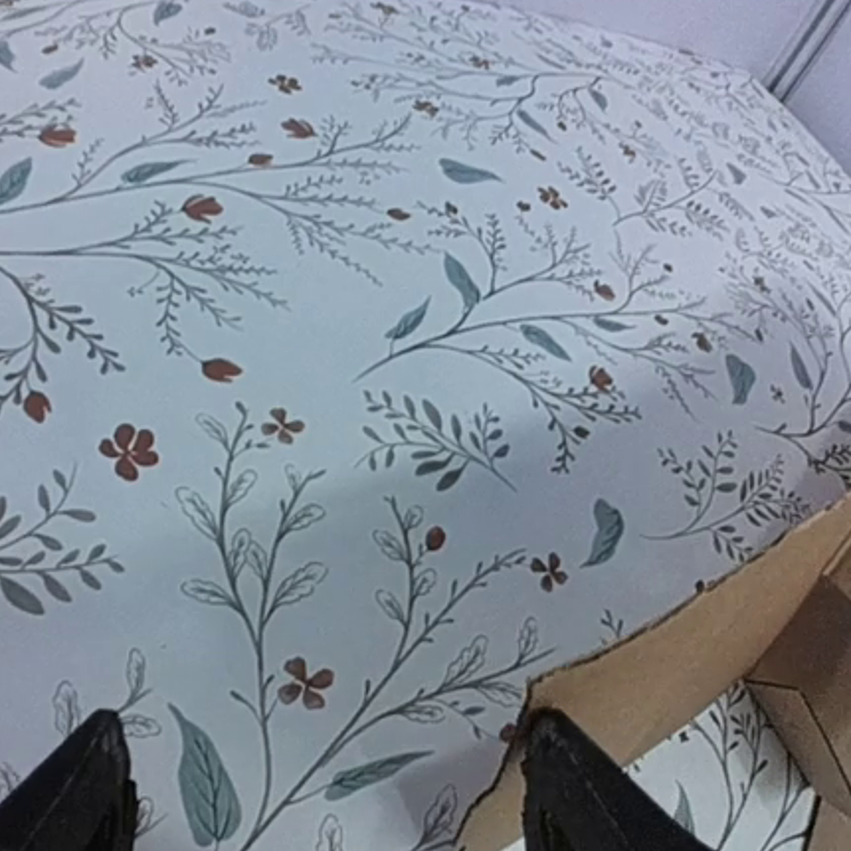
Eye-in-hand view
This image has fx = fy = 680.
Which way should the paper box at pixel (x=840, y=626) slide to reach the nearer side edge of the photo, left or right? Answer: Right.
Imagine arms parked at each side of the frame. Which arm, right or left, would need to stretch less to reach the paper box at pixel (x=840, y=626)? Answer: Right.
